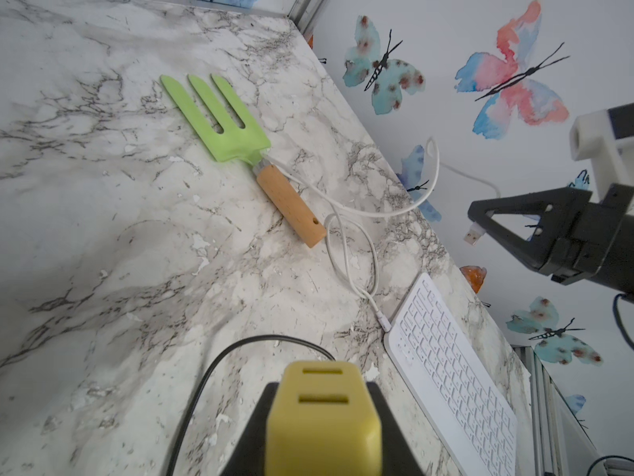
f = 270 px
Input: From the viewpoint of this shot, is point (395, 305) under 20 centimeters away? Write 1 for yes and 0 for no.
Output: 0
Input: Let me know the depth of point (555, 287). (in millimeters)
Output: Its depth is about 478 millimeters.
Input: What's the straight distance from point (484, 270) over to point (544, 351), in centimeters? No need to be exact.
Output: Roughly 20 centimeters.
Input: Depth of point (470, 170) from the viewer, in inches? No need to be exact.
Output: The depth is 19 inches.
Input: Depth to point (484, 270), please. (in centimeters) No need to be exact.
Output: Around 53 centimeters.
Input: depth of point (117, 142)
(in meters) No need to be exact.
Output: It's 0.19 meters away.
